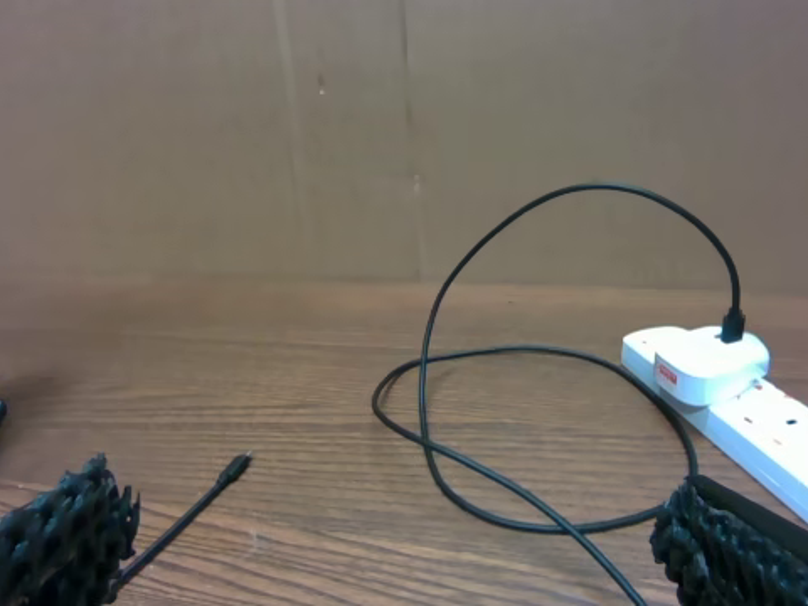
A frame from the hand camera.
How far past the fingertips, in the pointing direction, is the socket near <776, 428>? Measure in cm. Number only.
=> 20.4
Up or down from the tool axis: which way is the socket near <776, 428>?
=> down
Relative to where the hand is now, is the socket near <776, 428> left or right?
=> right
